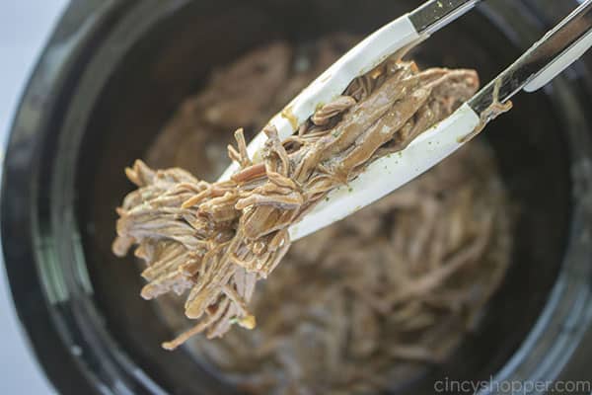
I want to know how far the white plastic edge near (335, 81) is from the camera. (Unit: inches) roughly 12 inches
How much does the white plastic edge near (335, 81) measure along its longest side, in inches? roughly 3 inches
